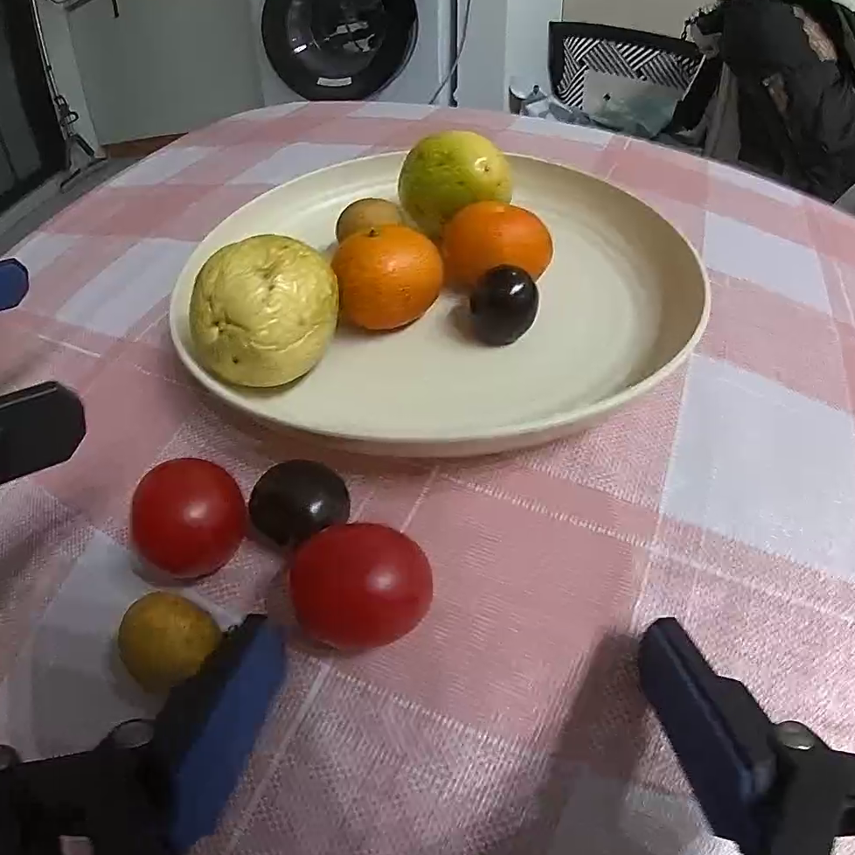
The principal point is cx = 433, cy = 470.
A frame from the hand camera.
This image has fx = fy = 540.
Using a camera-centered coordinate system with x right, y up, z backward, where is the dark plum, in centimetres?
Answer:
[1.6, 6.0, -17.1]
